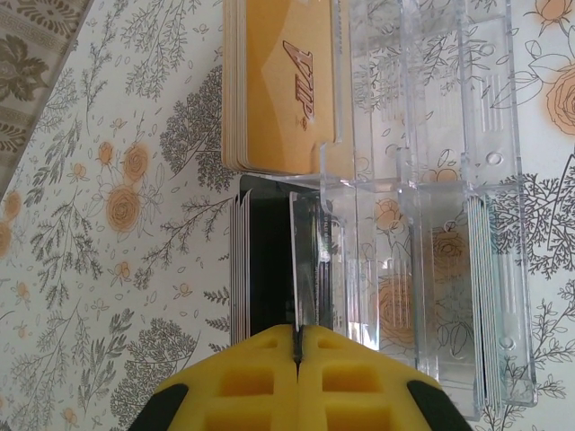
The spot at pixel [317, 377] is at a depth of 2.6 inches.
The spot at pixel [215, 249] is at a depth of 10.2 inches.
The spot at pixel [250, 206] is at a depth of 4.4 inches.
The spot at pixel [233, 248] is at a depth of 4.4 inches.
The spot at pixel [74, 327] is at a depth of 12.5 inches.
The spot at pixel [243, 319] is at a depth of 4.3 inches.
